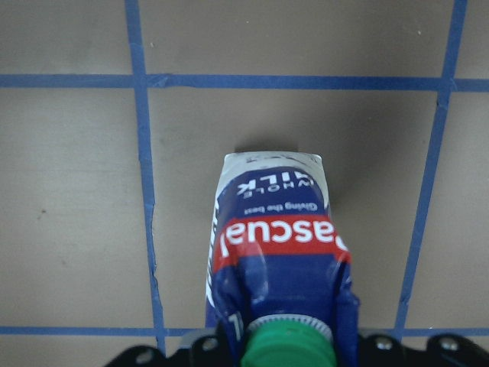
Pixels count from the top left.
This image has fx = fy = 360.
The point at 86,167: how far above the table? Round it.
~0 centimeters
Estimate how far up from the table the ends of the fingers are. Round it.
~15 centimeters
